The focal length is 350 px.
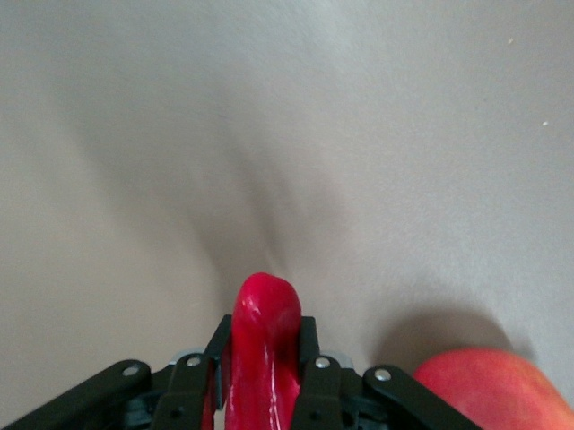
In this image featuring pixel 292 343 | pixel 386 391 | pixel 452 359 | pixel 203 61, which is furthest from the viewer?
pixel 203 61

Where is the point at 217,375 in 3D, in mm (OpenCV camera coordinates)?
(-26, 56, 124)

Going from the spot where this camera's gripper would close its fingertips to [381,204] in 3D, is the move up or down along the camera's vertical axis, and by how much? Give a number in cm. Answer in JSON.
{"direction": "up", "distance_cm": 7.0}

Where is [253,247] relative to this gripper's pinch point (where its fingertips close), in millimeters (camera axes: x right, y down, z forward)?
(-12, -45, 47)

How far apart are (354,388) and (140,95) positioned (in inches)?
7.63

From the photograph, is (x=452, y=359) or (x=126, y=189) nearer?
(x=452, y=359)

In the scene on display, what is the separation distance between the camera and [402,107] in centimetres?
18.7

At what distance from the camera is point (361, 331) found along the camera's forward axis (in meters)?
0.210

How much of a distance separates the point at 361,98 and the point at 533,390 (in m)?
0.162

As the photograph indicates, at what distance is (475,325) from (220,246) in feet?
0.518

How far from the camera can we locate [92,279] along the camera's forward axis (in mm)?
231

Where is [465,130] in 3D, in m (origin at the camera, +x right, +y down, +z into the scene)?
(0.093, -0.047, 0.184)

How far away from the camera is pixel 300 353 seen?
0.427ft

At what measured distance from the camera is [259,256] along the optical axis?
0.212 m

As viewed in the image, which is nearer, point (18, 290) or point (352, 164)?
point (352, 164)

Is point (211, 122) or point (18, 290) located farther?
point (18, 290)

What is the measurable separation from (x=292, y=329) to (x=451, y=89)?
147 mm

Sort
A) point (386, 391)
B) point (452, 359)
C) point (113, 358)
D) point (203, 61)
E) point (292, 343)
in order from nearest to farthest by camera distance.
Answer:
point (386, 391) → point (292, 343) → point (452, 359) → point (203, 61) → point (113, 358)

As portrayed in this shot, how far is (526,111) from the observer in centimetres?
17.9

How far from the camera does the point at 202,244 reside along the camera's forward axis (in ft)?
0.708

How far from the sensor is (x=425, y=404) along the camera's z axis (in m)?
0.097

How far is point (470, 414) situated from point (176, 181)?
0.194 meters

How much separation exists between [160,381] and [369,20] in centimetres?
19.3

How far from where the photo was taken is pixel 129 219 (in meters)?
0.220

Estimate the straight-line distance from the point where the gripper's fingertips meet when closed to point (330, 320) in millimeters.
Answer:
59

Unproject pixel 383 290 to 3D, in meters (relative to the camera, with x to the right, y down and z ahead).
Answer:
(0.055, 0.042, 0.204)

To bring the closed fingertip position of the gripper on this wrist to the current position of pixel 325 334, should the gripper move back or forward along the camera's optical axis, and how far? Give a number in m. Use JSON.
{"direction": "forward", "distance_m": 0.049}
